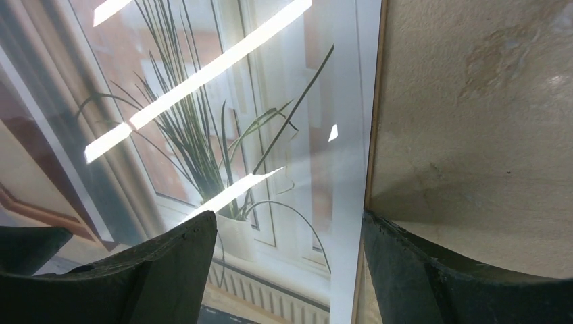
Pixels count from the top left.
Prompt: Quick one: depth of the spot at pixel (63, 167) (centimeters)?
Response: 30.2 cm

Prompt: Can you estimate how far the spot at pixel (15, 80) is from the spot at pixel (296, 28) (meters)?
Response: 0.273 m

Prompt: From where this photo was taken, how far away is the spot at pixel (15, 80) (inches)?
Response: 9.7 in

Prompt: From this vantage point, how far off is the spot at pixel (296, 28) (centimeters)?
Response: 11.3 cm

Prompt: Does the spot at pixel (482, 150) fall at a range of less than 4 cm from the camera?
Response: No

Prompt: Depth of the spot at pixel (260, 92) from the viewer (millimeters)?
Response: 137 mm

